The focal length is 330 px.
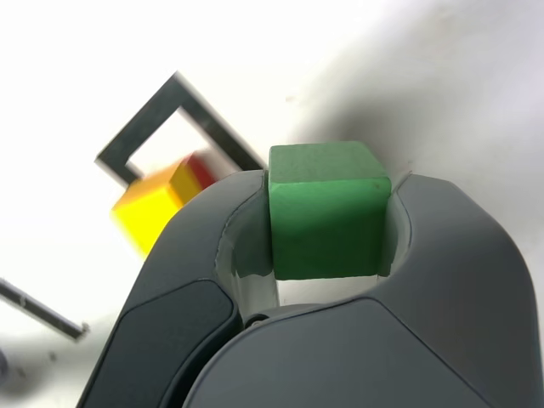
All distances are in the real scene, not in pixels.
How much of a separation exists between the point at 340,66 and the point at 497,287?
202 mm

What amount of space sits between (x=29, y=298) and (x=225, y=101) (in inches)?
10.99

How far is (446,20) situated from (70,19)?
248 millimetres

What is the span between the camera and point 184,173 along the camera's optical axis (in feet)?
0.704

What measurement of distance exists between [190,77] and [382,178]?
181 mm

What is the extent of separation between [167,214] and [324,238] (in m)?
0.115

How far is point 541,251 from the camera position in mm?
300

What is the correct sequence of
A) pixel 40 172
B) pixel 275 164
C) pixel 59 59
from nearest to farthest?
1. pixel 275 164
2. pixel 59 59
3. pixel 40 172

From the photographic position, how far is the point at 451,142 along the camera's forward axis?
0.255 metres

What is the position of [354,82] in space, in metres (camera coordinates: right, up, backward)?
(0.061, 0.087, -0.235)

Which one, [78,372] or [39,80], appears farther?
[78,372]

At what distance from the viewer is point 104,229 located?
11.41 inches

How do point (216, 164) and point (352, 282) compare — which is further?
point (352, 282)

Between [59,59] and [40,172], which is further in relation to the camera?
[40,172]

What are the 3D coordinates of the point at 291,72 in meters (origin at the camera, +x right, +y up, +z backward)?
(0.015, 0.092, -0.232)

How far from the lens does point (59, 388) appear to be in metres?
0.388

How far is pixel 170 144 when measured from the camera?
0.255m

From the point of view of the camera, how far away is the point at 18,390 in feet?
1.277

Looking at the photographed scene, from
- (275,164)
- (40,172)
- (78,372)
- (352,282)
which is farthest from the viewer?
(78,372)

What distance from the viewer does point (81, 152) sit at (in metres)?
0.258

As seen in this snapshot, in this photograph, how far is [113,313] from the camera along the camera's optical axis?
13.15 inches

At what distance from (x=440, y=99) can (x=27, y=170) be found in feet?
1.064

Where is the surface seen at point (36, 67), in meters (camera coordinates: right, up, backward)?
(-0.163, 0.096, -0.229)
